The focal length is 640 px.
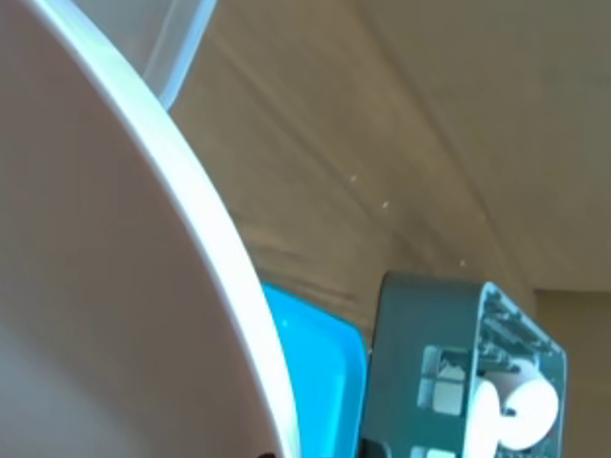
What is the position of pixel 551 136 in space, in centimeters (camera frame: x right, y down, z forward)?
(28.2, -10.6, 73.7)

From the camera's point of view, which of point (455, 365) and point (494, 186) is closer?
point (455, 365)

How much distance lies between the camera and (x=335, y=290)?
1.859 feet

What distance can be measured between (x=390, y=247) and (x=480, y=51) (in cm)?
21.1

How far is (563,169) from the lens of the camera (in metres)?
0.80

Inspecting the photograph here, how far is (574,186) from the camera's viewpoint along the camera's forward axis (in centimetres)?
83.8

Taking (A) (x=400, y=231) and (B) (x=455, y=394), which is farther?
(A) (x=400, y=231)

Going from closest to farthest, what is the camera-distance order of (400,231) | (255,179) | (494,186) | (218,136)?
(218,136) → (255,179) → (400,231) → (494,186)

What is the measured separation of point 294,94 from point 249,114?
0.210 ft

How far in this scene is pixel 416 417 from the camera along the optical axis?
59.4 centimetres

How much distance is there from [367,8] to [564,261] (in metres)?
0.67

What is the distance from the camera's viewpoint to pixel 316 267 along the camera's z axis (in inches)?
21.13

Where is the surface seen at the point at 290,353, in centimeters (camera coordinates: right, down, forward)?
(-1.2, 9.9, 50.0)

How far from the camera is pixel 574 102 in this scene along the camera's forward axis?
673 mm

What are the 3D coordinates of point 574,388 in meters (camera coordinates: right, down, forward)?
(0.500, 0.297, 1.170)

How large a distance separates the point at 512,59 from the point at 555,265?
58.5 cm

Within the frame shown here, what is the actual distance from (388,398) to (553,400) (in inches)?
11.98

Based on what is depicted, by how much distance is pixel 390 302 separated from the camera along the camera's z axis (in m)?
0.64

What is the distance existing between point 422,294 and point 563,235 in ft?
1.52

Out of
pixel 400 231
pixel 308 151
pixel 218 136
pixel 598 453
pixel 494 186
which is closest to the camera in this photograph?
pixel 218 136

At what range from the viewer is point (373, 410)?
0.62m

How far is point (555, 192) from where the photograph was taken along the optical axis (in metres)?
0.87

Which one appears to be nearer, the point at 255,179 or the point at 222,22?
the point at 222,22
